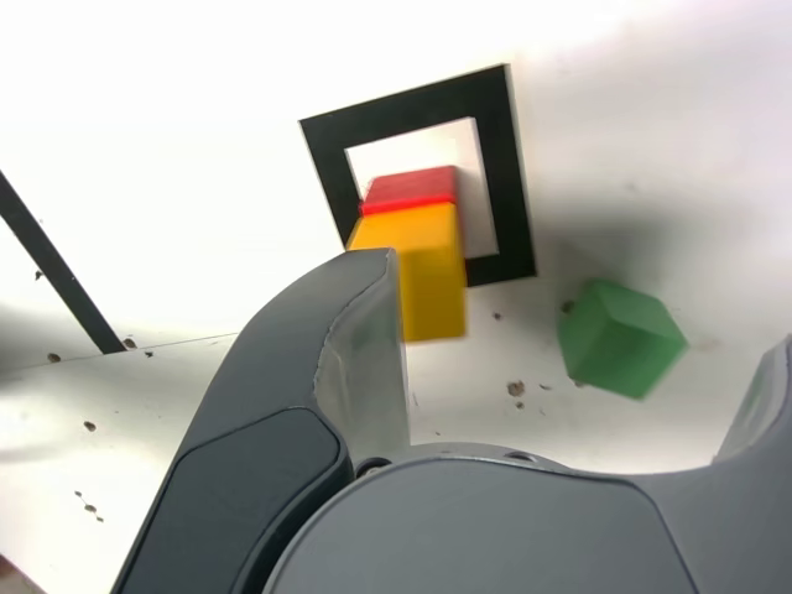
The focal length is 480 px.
> If this image were projected onto a thin translucent screen, which side of the green cube seen at (620,337) would the red cube seen at (408,188) seem to be on, right or left, to someone standing behind the screen?
A. left
B. right
B.
> Which is nearer to bumping into the bottom border of the picture: the green cube seen at (620,337) or the red cube seen at (408,188)?
A. the green cube
B. the red cube
A.
> If you nudge a selection box from the green cube seen at (620,337) to the red cube seen at (408,188) on this image using arrow keys, do you press left or right?
A. left
B. right
A.
